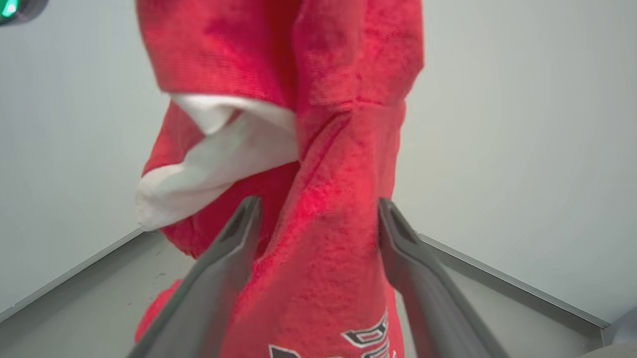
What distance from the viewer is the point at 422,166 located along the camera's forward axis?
1.894ft

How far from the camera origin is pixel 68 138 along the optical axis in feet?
1.347

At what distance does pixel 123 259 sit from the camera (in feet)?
2.006

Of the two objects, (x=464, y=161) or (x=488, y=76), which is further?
(x=464, y=161)

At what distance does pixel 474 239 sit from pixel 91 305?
30.95 inches

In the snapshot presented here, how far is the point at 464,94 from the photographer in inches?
18.82

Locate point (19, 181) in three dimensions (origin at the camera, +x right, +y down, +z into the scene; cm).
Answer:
(-43.7, 0.3, 37.5)

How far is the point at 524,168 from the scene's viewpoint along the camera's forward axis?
1.578 ft

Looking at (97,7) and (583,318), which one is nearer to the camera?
(97,7)

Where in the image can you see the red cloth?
(336, 251)

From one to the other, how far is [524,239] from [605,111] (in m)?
0.255

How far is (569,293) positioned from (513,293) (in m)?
0.103

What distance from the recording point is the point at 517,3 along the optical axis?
389 mm

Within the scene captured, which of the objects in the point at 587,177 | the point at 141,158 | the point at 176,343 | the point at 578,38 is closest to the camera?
the point at 176,343

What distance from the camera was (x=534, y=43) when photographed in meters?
0.400

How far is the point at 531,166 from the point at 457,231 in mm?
195

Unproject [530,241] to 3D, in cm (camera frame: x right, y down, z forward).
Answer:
(39.9, 11.7, 52.9)

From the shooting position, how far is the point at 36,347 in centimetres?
44.6
